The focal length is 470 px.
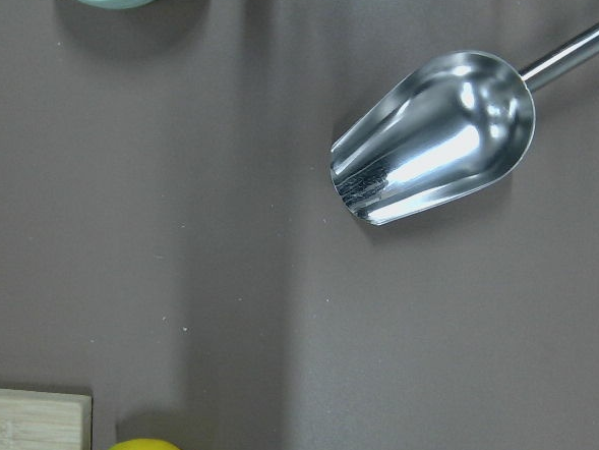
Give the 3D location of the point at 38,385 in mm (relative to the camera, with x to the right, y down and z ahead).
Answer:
(-219, 134, 396)

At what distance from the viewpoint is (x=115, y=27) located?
392 millimetres

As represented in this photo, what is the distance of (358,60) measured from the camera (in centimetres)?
37.3

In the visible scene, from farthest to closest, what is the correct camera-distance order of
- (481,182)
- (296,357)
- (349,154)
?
1. (296,357)
2. (349,154)
3. (481,182)

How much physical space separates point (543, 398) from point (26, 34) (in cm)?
51.4

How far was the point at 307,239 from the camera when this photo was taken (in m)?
0.376

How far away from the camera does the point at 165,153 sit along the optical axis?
387 mm

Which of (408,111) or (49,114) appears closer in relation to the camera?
(408,111)

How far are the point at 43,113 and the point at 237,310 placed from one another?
0.768 ft

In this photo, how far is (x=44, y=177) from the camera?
1.303 feet

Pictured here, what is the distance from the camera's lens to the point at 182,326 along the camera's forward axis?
1.263 feet

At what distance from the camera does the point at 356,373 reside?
0.371 metres

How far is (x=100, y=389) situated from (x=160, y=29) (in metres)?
0.302

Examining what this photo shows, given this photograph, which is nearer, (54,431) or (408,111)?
(408,111)

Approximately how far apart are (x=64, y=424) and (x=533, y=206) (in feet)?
1.329

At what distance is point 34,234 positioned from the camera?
398mm

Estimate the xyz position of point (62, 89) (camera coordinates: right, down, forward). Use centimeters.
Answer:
(-20.0, -11.5, 39.6)

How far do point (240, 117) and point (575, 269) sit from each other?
28.5cm

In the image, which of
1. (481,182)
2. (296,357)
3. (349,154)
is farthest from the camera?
(296,357)

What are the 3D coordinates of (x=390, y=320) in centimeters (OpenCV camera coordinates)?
(7.1, 7.4, 36.9)

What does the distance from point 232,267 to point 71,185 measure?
0.153m

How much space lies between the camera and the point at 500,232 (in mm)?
361

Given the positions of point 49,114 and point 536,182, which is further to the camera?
point 49,114
